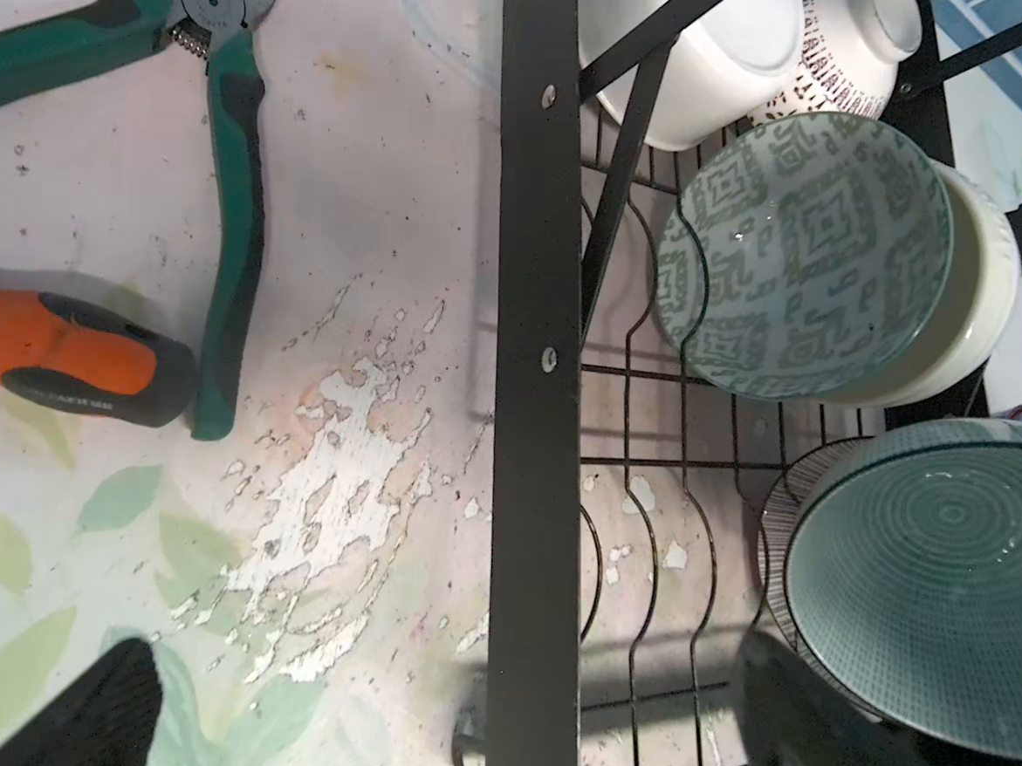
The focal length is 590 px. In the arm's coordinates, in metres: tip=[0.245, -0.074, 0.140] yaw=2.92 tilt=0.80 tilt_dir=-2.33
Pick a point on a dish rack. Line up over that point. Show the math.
Dish rack: at (609, 415)
Going straight down, the gripper lands at: (258, 543)
Offset right in the picture ≈ 0.164 m
Offset up in the picture ≈ 0.044 m
Picture right, in the arm's axes = (cos(yaw), sin(yaw)) = (cos(2.92), sin(2.92)) = (-0.976, 0.220)
Picture up, in the arm's axes = (-sin(yaw), cos(yaw)) = (-0.220, -0.976)
Move = offset right * picture right + offset up * picture up = 0.164 * (-0.976, 0.220) + 0.044 * (-0.220, -0.976) = (-0.170, -0.007) m
Target = tip + move = (0.245, -0.074) + (-0.170, -0.007) = (0.075, -0.081) m
Distance to move = sqrt((-0.170)^2 + (-0.007)^2) = 0.170 m
Lined up already (within 0.02 m)? 0.170 >= 0.02, so no
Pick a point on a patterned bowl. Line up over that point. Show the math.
Patterned bowl: at (812, 212)
Going straight down, the gripper lands at: (258, 543)
Offset right in the picture ≈ 0.241 m
Offset up in the picture ≈ 0.135 m
Picture right, in the arm's axes = (cos(yaw), sin(yaw)) = (cos(2.92), sin(2.92)) = (-0.976, 0.220)
Picture up, in the arm's axes = (-sin(yaw), cos(yaw)) = (-0.220, -0.976)
Move = offset right * picture right + offset up * picture up = 0.241 * (-0.976, 0.220) + 0.135 * (-0.220, -0.976) = (-0.265, -0.079) m
Target = tip + move = (0.245, -0.074) + (-0.265, -0.079) = (-0.020, -0.153) m
Distance to move = sqrt((-0.265)^2 + (-0.079)^2) = 0.277 m
Lined up already (within 0.02 m)? 0.277 >= 0.02, so no
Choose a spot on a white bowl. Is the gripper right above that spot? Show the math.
White bowl: at (963, 328)
Going straight down, the gripper lands at: (258, 543)
Offset right in the picture ≈ 0.247 m
Offset up in the picture ≈ 0.074 m
Picture right, in the arm's axes = (cos(yaw), sin(yaw)) = (cos(2.92), sin(2.92)) = (-0.976, 0.220)
Picture up, in the arm's axes = (-sin(yaw), cos(yaw)) = (-0.220, -0.976)
Move = offset right * picture right + offset up * picture up = 0.247 * (-0.976, 0.220) + 0.074 * (-0.220, -0.976) = (-0.257, -0.018) m
Target = tip + move = (0.245, -0.074) + (-0.257, -0.018) = (-0.012, -0.092) m
Distance to move = sqrt((-0.257)^2 + (-0.018)^2) = 0.258 m
Lined up (within 0.02 m)? 0.258 >= 0.02, so no
